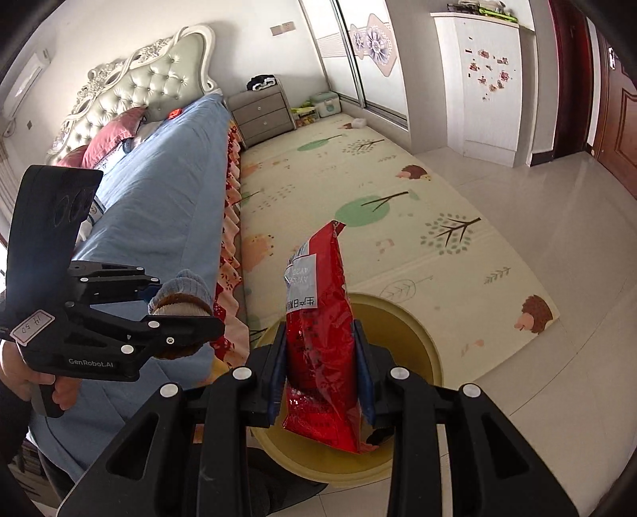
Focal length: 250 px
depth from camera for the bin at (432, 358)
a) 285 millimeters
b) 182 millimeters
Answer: a
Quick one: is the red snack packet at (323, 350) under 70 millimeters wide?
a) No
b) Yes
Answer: b
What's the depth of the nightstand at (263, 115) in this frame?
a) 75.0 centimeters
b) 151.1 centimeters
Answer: b
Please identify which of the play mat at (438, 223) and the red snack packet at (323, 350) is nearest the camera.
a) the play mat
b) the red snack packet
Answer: b
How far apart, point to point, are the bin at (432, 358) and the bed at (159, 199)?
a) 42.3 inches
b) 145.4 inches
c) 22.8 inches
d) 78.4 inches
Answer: c
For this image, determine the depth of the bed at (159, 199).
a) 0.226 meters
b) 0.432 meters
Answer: b
